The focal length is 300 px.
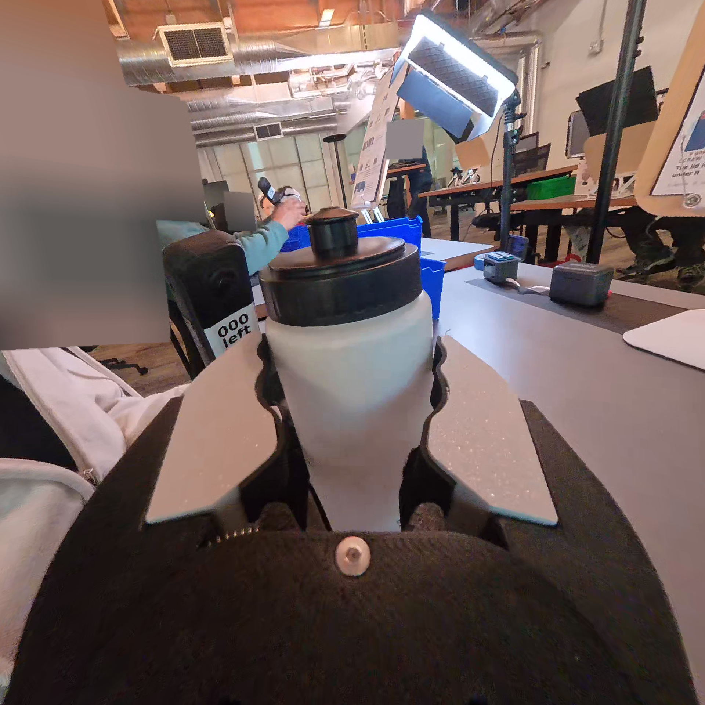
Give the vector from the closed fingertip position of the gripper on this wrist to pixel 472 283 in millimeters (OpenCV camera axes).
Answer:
(280, -152, 542)

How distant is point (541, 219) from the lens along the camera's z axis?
1.96 meters

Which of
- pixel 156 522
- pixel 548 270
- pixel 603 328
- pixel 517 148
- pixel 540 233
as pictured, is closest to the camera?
pixel 156 522

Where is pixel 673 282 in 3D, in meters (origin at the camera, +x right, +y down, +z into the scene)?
(2.157, -0.469, 1.985)

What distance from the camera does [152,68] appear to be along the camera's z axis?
133.99 inches

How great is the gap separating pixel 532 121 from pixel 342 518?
648.9 centimetres

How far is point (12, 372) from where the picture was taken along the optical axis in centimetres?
18.4

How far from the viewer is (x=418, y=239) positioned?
774mm

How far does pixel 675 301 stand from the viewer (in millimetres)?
456

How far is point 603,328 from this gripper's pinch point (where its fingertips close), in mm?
457

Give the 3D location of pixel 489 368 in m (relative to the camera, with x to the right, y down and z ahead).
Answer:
(0.048, 0.006, 0.103)

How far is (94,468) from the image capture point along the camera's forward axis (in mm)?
187

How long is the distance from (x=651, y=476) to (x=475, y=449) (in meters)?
0.26

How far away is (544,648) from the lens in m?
0.04

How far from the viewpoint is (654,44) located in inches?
128.78

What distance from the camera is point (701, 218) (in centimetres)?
127.1

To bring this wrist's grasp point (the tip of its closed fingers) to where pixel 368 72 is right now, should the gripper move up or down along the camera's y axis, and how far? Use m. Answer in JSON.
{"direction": "up", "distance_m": 4.590}

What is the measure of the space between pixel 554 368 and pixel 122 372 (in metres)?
3.01

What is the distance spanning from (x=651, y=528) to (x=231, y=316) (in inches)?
12.29

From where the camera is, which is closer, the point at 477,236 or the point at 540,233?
the point at 540,233

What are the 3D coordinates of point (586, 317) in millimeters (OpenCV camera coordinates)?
(362, -54, 458)

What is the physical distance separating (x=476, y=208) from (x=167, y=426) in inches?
191.22

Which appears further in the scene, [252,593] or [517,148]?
[517,148]

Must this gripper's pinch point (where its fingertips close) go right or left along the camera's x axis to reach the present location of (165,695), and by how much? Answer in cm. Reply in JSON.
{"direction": "left", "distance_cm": 2.2}

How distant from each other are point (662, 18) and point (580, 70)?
842 mm

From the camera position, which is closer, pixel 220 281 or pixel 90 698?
pixel 90 698

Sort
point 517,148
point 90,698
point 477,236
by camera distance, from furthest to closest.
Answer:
point 477,236
point 517,148
point 90,698
